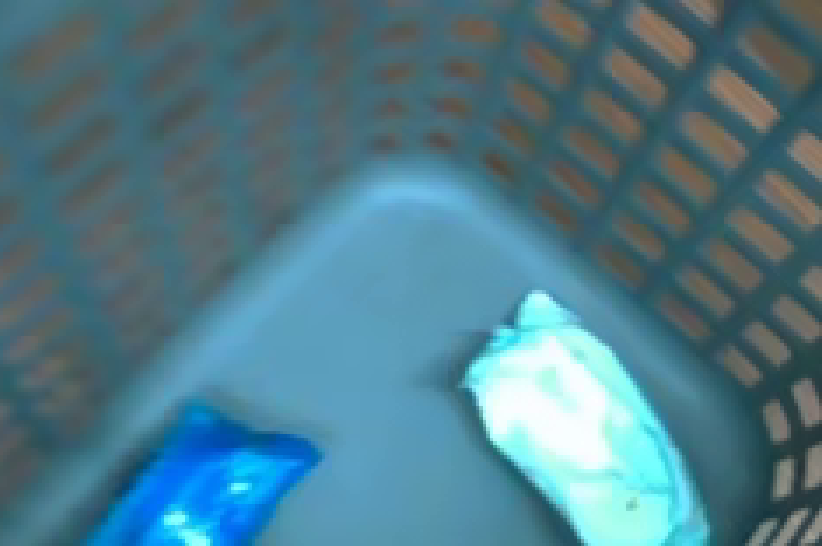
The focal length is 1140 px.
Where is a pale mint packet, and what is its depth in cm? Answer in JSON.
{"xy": [571, 421], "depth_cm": 45.3}
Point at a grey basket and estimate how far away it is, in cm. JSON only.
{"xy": [344, 57], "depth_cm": 39.0}
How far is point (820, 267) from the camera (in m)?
0.41
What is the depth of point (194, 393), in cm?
47.0
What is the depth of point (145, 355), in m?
0.44
